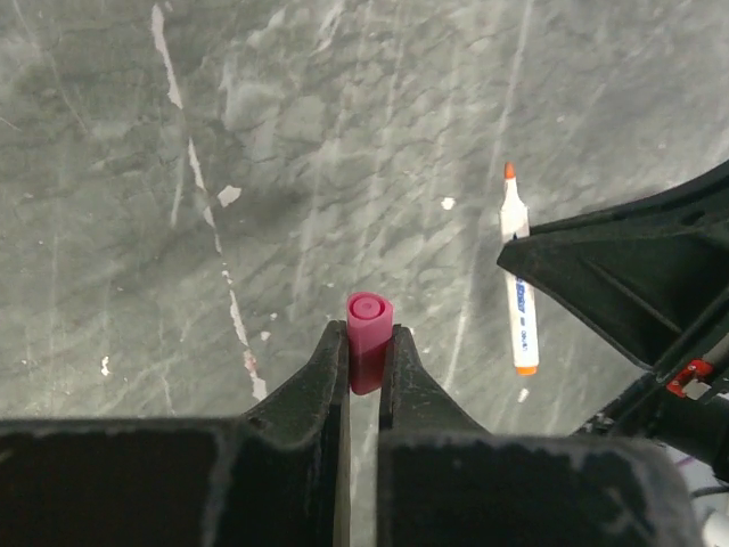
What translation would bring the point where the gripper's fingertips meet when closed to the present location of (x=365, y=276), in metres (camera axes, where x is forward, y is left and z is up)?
(0.082, 0.003, 0.017)

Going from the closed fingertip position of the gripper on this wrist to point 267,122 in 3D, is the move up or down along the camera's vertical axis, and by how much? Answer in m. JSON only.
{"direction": "up", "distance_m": 0.075}

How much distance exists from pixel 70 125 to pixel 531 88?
218 mm

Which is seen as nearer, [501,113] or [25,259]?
[25,259]

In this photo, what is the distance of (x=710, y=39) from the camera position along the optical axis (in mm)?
362

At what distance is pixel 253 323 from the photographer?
0.205 meters

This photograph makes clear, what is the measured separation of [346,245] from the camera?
221 millimetres

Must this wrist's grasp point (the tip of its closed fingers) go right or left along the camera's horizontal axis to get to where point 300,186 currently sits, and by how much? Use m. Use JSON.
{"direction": "left", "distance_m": 0.029}

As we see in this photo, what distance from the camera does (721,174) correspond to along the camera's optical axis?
6.75 inches

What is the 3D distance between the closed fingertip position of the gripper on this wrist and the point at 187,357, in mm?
85

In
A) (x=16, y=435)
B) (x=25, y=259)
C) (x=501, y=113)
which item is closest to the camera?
(x=16, y=435)

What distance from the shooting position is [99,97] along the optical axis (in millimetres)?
157

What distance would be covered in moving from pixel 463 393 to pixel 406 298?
8.5cm

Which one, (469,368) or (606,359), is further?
(606,359)

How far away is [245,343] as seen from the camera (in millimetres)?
205

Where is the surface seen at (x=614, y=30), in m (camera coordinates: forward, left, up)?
(0.292, -0.154, 0.150)

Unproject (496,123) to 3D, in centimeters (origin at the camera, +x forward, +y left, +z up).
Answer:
(25.5, -6.9, 7.9)

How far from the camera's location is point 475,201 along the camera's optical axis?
0.853 ft

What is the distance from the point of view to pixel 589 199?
320 mm

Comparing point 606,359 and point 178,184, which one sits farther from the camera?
point 606,359

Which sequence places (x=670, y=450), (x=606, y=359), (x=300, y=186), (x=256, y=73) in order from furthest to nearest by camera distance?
(x=670, y=450) → (x=606, y=359) → (x=300, y=186) → (x=256, y=73)

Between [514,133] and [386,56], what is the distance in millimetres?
92

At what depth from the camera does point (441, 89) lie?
0.751 ft

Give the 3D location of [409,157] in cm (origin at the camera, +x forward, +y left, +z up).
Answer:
(22.9, -2.1, 5.4)

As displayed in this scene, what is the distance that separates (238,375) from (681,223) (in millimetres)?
179

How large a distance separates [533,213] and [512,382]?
11.3 cm

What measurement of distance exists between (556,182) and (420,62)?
0.414 ft
